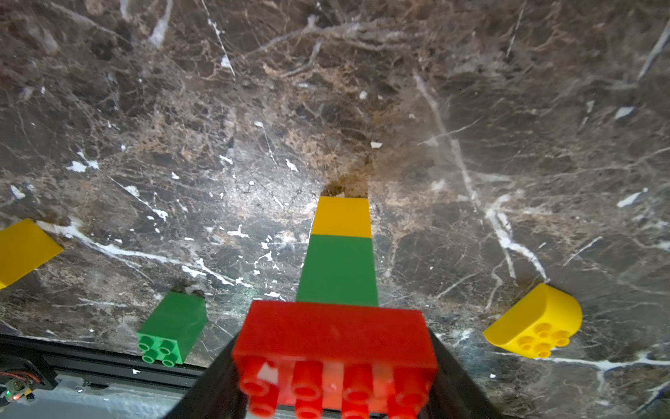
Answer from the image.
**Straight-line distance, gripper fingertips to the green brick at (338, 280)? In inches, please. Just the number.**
0.9

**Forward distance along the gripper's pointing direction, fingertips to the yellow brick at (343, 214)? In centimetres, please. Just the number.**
6.0

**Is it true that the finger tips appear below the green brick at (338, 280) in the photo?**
Yes.

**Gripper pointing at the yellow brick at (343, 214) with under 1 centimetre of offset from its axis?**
No.

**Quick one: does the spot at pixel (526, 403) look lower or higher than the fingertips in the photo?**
Lower.

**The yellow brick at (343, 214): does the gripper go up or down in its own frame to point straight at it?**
up

